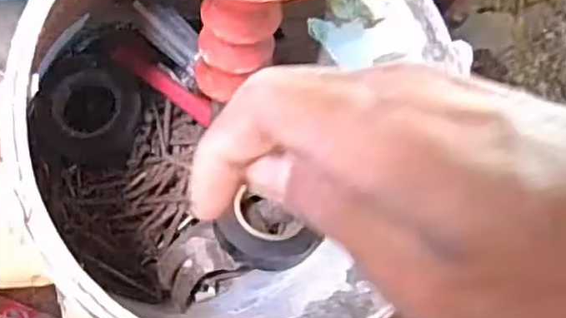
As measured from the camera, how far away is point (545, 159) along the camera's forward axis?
0.180 m

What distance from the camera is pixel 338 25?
1.097 ft

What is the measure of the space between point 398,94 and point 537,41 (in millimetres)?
1560

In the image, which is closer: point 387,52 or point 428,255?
point 428,255

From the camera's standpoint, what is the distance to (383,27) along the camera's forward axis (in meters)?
0.311

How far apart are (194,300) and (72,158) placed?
0.357 feet

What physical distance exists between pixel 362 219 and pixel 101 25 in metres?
0.222

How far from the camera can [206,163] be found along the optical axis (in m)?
0.213

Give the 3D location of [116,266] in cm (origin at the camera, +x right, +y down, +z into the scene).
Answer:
(-9.9, 6.3, 37.7)

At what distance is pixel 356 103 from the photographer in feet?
0.601

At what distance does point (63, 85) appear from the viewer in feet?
1.168

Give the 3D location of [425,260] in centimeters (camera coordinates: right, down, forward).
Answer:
(3.7, 2.7, 18.1)

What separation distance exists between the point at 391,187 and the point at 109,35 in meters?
0.231

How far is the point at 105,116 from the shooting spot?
0.367 metres

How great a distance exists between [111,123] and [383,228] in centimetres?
22.3

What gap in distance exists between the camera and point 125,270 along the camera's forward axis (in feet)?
1.244

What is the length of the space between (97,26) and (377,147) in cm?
22.8

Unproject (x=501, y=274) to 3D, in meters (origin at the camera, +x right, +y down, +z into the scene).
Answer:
(0.054, 0.029, 0.175)

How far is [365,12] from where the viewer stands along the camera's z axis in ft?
1.029

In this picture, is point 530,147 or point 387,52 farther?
point 387,52
